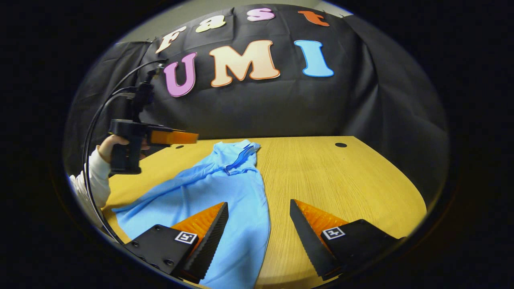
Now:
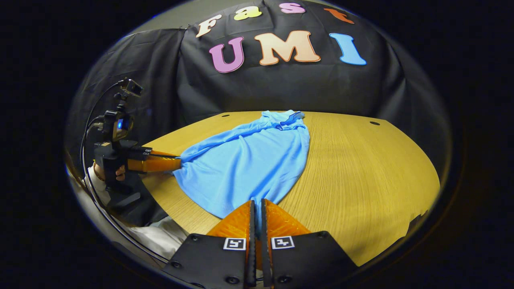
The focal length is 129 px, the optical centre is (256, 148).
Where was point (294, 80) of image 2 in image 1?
[249, 102]
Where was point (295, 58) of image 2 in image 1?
[251, 75]
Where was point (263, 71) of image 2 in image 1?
[215, 93]
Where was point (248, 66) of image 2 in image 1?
[200, 88]
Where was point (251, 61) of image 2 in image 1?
[203, 82]
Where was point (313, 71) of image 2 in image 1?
[270, 89]
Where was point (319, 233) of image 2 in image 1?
on the gripper
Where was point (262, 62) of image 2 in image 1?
[213, 83]
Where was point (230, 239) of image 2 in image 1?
on the gripper
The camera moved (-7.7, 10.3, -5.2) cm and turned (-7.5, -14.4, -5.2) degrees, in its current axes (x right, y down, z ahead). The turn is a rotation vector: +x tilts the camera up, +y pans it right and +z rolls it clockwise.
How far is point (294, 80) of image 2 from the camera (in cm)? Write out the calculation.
Match in image 1: (249, 102)
Lens distortion: too large to triangulate
Depth ≈ 62.0 cm
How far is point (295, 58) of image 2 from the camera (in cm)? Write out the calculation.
Match in image 1: (251, 75)
Lens distortion: too large to triangulate
Depth ≈ 53.5 cm
